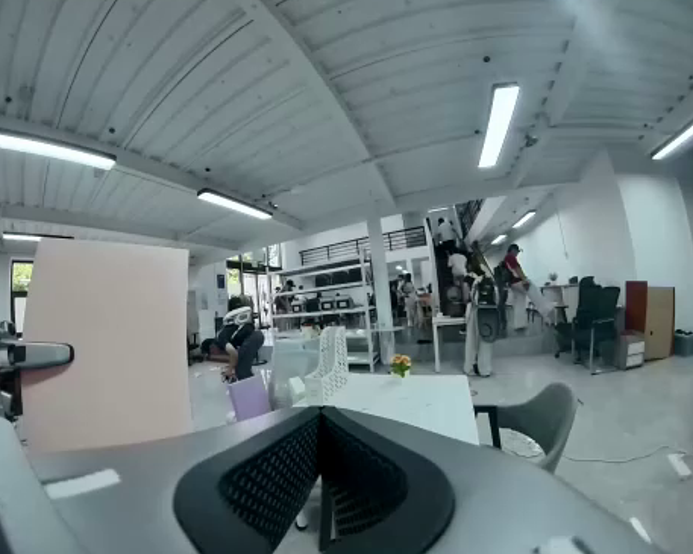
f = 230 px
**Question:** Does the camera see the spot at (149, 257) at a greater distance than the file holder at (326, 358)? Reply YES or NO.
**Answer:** NO

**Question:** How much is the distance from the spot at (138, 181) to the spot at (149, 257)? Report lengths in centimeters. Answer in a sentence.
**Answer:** The actual distance between the spot at (138, 181) and the spot at (149, 257) is close to 318.0 cm.

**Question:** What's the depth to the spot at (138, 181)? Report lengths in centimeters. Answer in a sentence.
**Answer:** The range from the camera to the spot at (138, 181) is 213.4 cm.

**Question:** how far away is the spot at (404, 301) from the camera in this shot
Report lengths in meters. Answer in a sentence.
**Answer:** The distance between the lens and the spot at (404, 301) is 6.111 m.

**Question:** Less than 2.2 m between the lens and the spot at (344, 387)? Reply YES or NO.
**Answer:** YES

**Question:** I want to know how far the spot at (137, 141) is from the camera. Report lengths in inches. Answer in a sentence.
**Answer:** From the viewpoint of this photo, the spot at (137, 141) is 61.9 in away.

